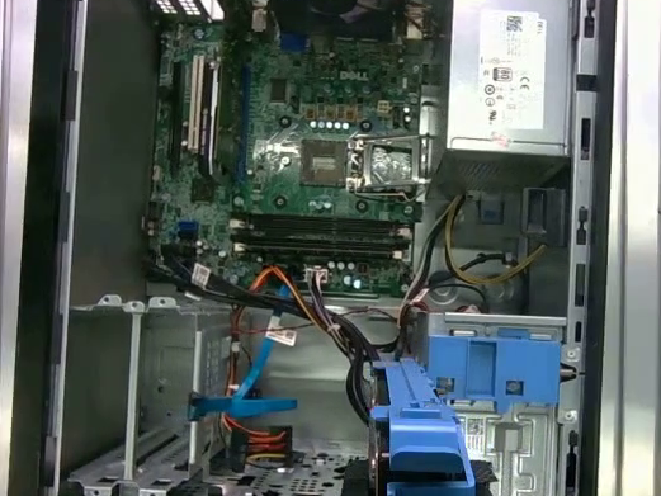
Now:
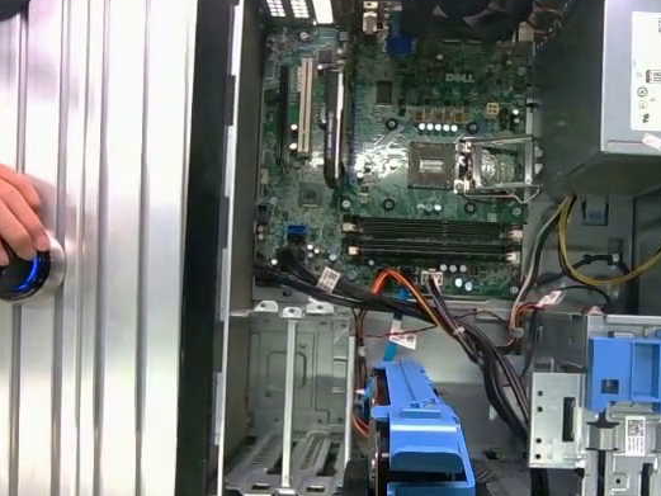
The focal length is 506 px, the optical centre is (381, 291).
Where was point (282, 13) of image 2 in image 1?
[172, 10]
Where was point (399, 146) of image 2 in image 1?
[291, 144]
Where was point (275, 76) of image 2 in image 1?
[170, 73]
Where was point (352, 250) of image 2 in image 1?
[237, 247]
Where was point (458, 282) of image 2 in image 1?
[347, 279]
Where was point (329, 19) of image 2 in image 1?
[221, 16]
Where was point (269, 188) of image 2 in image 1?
[162, 184]
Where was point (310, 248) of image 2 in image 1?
[199, 244]
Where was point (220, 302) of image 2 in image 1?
[59, 295]
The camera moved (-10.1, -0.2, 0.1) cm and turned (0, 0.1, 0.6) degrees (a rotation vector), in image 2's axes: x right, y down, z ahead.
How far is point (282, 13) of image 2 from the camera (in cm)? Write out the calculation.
Match in image 1: (172, 10)
Lens distortion: small
Corrected for the turn = (172, 10) rotated by (0, -0.1, -0.6) degrees = (168, 12)
Shift in x = 168 - 282 = -114 px
Pixels from centre = 168 - 381 = -213 px
Depth = (focal length * move right - pixels from centre * move ahead) / shift = (506 * (-10.1) - (-213) * 0.1) / (-114) = (-5110.6 - (-21.3)) / (-114) = -5089.3 / (-114) = 44.6 cm
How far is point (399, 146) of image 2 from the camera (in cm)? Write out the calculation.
Match in image 1: (291, 144)
Lens distortion: small
Corrected for the turn = (291, 144) rotated by (0, -0.1, -0.6) degrees = (289, 145)
Shift in x = 289 - 399 = -110 px
Pixels from centre = 289 - 381 = -92 px
Depth = (focal length * move right - pixels from centre * move ahead) / shift = (506 * (-10.1) - (-92) * 0.1) / (-110) = (-5110.6 - (-9.2)) / (-110) = -5101.4 / (-110) = 46.4 cm
